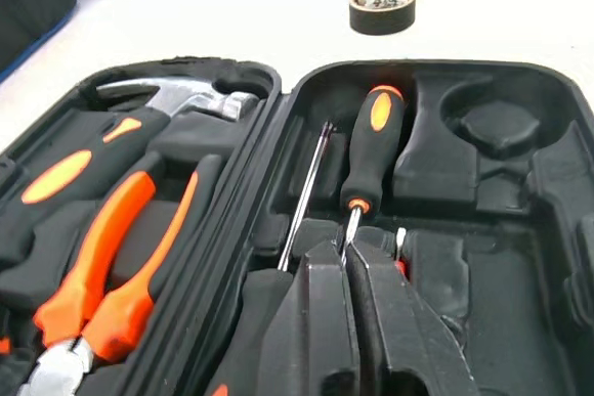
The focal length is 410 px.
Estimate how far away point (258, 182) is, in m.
0.175
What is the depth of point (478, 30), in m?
0.294
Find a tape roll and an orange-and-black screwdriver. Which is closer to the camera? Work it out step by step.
Tape roll: at (381, 10), depth ≈ 30.0 cm
Orange-and-black screwdriver: at (378, 125), depth ≈ 19.3 cm
Comparison: 19.3 < 30.0
Closer: orange-and-black screwdriver
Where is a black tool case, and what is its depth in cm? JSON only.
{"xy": [506, 192], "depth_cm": 17.1}
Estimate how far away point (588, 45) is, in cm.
26.3
